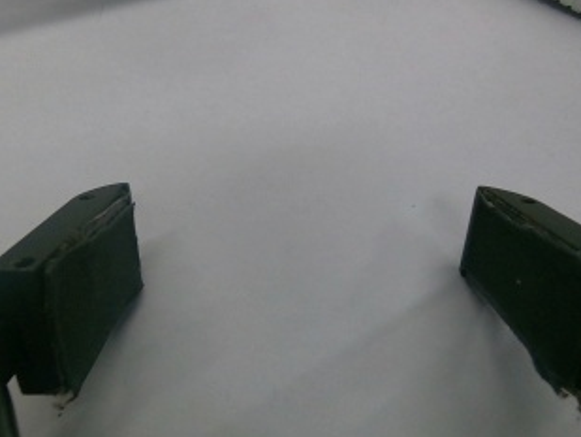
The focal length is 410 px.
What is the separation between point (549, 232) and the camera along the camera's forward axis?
0.227 ft

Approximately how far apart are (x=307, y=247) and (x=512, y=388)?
0.06 meters

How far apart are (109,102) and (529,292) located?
130 millimetres

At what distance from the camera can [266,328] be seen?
9.6 cm

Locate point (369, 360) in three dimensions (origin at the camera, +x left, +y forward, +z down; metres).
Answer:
(-0.018, 0.093, 0.032)

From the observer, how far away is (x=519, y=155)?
0.13 metres

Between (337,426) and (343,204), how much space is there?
5.7 centimetres

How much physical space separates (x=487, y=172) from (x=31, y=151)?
0.14 m

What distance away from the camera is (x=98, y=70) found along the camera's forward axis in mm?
143

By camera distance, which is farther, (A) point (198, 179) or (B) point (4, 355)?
(A) point (198, 179)

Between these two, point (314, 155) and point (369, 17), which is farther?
point (369, 17)

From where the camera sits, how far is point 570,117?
142mm

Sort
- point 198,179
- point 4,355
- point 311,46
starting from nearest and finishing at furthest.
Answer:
point 4,355, point 198,179, point 311,46

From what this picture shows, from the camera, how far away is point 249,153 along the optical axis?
0.12 m

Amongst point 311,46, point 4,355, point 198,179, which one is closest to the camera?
point 4,355

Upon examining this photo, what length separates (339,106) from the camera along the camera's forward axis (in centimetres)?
13.9

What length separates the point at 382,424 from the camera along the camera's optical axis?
0.282 ft

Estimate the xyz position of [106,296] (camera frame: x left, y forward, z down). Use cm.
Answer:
(3.5, 7.6, 1.5)

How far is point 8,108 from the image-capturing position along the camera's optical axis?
0.13 meters

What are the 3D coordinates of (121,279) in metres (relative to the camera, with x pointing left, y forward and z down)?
(0.035, 0.083, 0.013)

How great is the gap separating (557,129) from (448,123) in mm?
37

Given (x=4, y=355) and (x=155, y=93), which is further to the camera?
(x=155, y=93)

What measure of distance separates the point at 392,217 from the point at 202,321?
5.8 centimetres
